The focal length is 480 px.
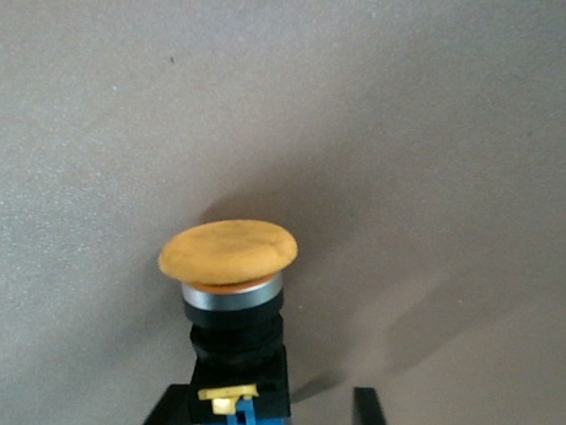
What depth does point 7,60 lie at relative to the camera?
13.7 centimetres

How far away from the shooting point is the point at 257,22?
135 millimetres

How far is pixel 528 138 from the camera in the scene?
0.478ft

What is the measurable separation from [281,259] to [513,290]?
0.090 meters

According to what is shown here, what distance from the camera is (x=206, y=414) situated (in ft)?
0.424

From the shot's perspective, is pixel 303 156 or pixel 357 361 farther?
pixel 357 361

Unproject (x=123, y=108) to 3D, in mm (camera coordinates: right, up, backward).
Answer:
(-46, 30, -141)

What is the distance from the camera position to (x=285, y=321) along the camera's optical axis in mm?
162

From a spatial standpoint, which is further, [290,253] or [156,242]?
[156,242]

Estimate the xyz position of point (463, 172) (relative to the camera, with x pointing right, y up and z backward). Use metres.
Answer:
(0.057, 0.012, -0.148)

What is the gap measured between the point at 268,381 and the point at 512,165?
0.100m

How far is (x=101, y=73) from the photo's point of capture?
13.8cm

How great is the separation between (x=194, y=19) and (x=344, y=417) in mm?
144

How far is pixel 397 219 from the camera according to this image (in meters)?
0.152

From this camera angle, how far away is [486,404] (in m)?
0.175

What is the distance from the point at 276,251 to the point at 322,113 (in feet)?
0.148

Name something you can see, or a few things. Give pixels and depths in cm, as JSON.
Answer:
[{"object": "button", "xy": [233, 354], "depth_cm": 12.6}]

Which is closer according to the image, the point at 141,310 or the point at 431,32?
the point at 431,32
